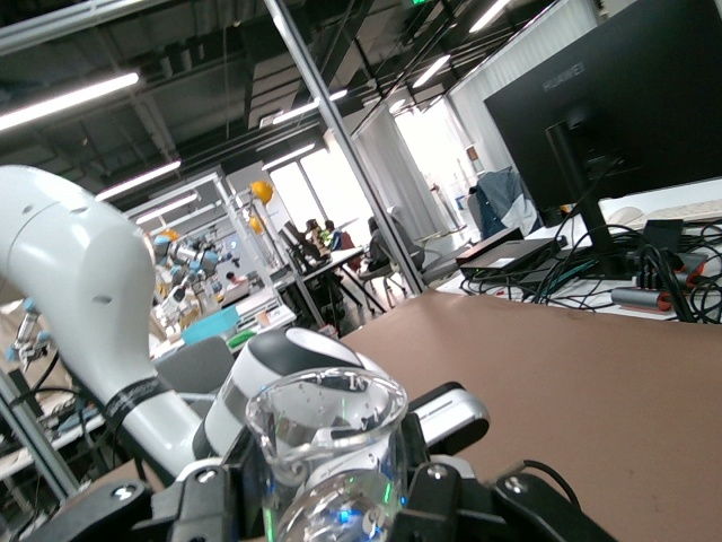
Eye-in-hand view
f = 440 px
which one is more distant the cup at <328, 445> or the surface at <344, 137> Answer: surface at <344, 137>
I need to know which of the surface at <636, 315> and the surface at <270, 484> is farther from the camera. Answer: surface at <636, 315>
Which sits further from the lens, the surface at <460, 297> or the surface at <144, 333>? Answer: surface at <460, 297>
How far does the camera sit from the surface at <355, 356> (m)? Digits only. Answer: 0.308
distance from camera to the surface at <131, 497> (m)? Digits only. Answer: 0.103
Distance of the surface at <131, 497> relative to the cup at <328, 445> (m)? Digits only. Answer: 0.053
